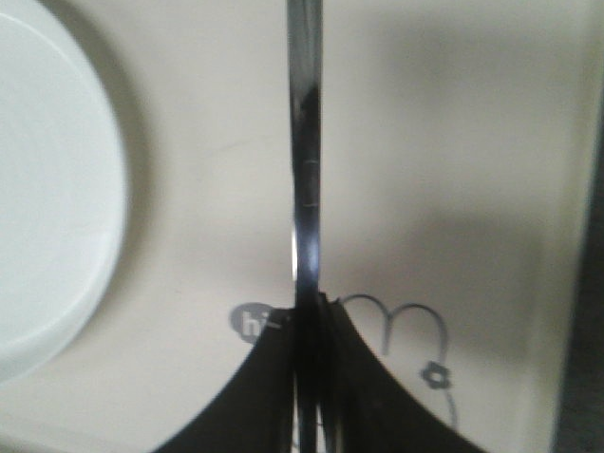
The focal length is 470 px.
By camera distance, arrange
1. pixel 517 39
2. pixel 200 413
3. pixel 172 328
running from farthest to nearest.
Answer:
pixel 172 328 > pixel 517 39 > pixel 200 413

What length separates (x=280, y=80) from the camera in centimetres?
19.2

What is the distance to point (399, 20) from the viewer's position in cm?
18.4

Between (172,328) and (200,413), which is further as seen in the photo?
(172,328)

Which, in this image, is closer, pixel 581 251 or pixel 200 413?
pixel 200 413

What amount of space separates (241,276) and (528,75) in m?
0.14

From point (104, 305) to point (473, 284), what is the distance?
0.16 metres

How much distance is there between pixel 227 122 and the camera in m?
0.20

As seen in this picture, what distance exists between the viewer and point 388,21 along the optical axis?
0.18m

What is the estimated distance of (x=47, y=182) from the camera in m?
0.20

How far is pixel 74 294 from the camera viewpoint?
0.674 ft

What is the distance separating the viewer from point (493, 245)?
0.18 m

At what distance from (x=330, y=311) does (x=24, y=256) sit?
16.3 cm

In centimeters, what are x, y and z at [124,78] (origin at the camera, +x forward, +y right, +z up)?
(19.9, -7.6, 6.3)

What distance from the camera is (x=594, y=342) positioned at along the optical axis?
0.18m

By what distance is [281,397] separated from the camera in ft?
0.25

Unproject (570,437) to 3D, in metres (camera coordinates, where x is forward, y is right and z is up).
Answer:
(0.187, 0.105, -0.082)

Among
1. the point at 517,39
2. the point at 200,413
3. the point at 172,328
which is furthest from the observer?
the point at 172,328

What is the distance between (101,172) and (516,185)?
16.7cm

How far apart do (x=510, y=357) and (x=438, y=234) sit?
0.182 ft

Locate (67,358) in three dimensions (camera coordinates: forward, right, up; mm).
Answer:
(212, -104, -59)

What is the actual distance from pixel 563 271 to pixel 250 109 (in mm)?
139
